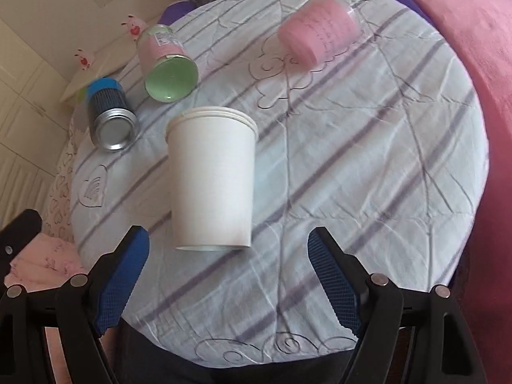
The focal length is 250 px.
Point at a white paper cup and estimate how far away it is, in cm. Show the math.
Position in the image: (210, 141)
Opposite edges: (170, 178), (253, 178)
Apparent span = 253 - 170 = 83 px
True span: about 6.0 cm
Distance = focal length * true span / apparent span = 250 * 6.0 / 83 = 18.1 cm
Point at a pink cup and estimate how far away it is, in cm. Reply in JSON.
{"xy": [324, 27], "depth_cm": 19.3}
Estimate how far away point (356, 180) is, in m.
0.17
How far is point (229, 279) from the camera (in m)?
0.17
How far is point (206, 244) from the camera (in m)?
0.15
